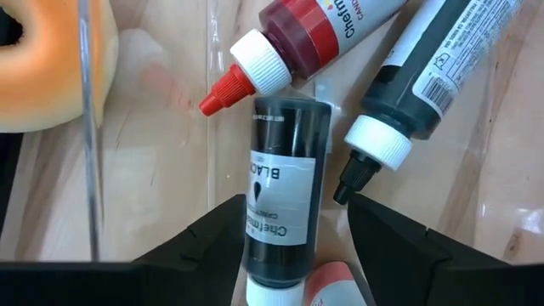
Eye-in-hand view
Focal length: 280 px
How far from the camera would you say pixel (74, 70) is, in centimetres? 11.2cm from the camera.
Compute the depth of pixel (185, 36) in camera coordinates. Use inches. Looks like 5.4in.
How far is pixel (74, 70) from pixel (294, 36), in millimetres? About 91mm.
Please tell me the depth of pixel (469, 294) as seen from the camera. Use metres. I'd say 0.050m.
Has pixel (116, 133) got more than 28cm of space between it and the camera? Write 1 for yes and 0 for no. 0
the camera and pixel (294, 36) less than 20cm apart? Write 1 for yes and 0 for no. 1
